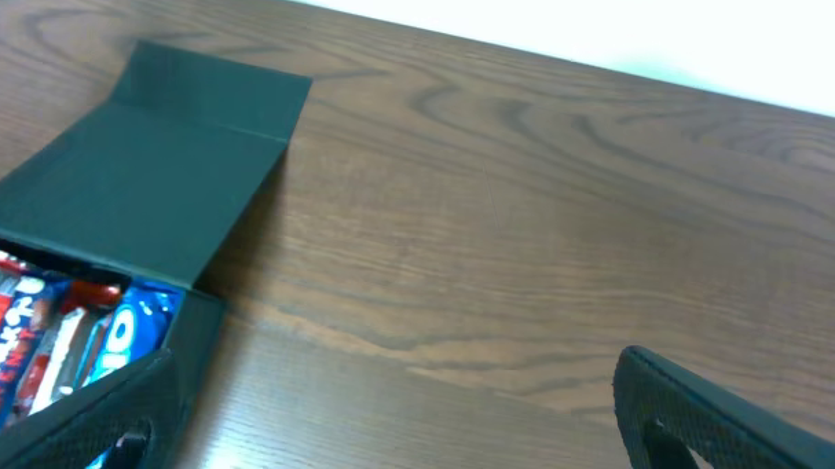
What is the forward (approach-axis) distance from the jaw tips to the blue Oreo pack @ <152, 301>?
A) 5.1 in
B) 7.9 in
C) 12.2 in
B) 7.9 in
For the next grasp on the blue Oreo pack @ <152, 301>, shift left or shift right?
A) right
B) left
B) left
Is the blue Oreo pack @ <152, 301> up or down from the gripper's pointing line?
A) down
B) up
A) down
